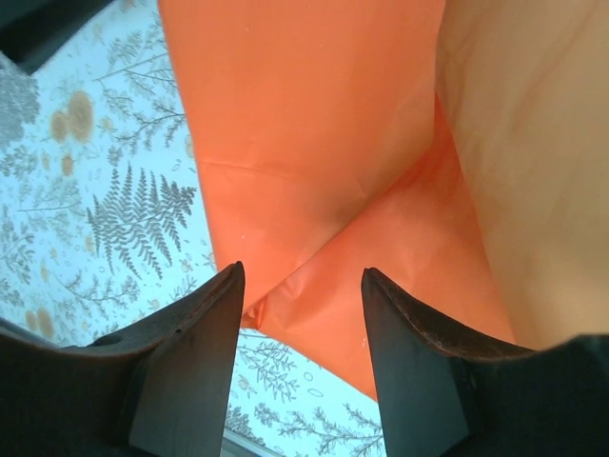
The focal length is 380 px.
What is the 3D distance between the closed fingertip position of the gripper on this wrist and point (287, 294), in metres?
0.09

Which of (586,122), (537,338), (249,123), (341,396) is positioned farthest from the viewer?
(341,396)

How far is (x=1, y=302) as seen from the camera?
519 mm

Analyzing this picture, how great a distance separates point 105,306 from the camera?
14.50 inches

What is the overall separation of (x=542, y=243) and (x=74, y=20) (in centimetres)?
27.1

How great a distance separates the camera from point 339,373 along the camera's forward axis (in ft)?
0.74

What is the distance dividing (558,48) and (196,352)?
174 millimetres

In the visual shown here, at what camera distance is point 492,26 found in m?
0.16

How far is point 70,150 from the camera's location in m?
0.36

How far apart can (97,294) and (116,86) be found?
20.3 centimetres

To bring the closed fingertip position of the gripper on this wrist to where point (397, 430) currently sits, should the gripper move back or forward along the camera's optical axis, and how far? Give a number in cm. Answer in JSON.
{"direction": "back", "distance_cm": 5.6}

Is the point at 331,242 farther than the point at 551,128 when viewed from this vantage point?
Yes

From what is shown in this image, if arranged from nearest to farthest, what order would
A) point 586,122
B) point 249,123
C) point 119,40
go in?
point 586,122 < point 249,123 < point 119,40

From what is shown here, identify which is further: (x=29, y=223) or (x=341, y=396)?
(x=29, y=223)

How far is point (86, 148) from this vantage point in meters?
0.35

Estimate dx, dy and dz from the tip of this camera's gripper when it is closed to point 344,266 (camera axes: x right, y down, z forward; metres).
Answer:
(0.024, 0.003, 0.066)

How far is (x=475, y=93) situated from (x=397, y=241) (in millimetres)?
79

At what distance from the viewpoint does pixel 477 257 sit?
0.18 meters

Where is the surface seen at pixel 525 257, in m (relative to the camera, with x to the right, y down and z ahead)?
(0.098, 0.014, 0.166)

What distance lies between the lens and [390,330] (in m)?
0.10

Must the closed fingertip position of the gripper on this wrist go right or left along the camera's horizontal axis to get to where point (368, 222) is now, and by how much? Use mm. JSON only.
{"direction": "right", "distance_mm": 35}

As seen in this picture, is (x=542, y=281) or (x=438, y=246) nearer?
(x=542, y=281)

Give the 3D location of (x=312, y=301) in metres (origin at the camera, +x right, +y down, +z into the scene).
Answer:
(0.004, 0.044, 0.224)

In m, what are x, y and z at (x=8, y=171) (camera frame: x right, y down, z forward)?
(-0.358, -0.066, 0.445)

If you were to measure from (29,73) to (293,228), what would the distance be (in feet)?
0.60

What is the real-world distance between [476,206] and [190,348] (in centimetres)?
14.3

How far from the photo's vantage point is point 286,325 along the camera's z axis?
234mm
